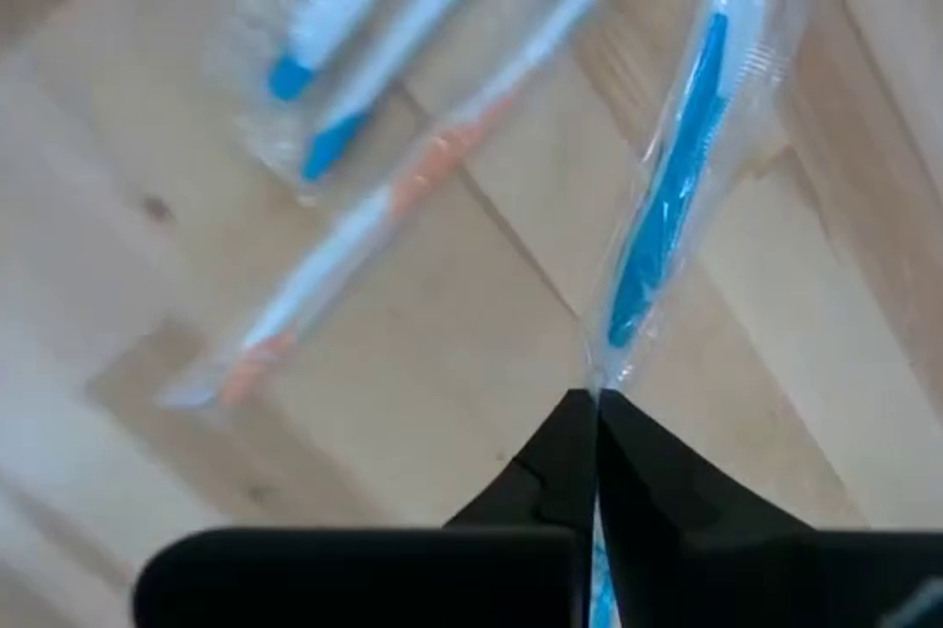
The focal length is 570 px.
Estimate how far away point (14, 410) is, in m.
0.169
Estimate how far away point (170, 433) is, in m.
0.177
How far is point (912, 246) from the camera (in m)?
0.195
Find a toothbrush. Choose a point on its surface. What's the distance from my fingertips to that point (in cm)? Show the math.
Where the fingertips would meet: at (595, 412), depth ≈ 10.9 cm
Toothbrush: at (219, 382), depth ≈ 17.5 cm
Forward = object depth − fingertip depth = 17.5 − 10.9 = 6.6 cm
Right of the fingertips ≈ -11.0 cm
Down from the fingertips ≈ 0.2 cm
Distance = √(forward² + right² + down²) = √(6.6² + (-11.0)² + 0.2²) = 12.8 cm
